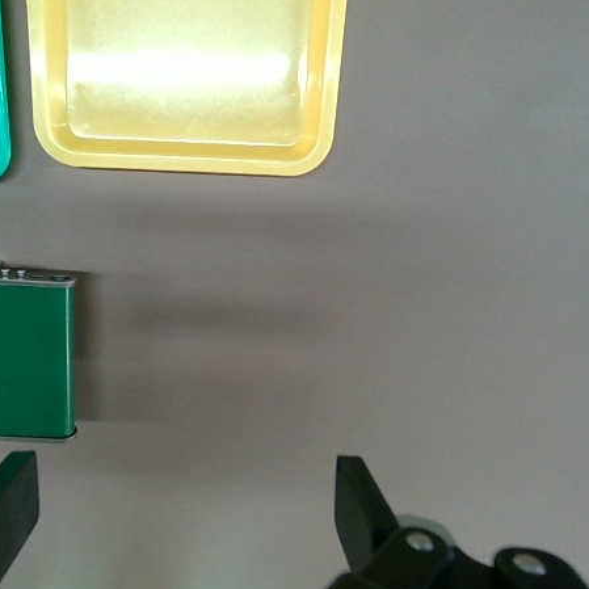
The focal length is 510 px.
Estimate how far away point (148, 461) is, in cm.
57.1
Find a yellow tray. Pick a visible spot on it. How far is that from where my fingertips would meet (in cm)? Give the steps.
Where the fingertips would meet: at (191, 467), depth ≈ 16.4 cm
Yellow tray: at (171, 67), depth ≈ 45.8 cm
Forward = object depth - fingertip depth = 45.8 - 16.4 = 29.4 cm
Right of the fingertips ≈ -3.8 cm
Down from the fingertips ≈ -25.5 cm
Total distance = √(forward² + right² + down²) = √(29.4² + (-3.8)² + (-25.5)²) = 39.1 cm
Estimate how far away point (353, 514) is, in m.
0.128
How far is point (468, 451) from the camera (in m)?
0.580
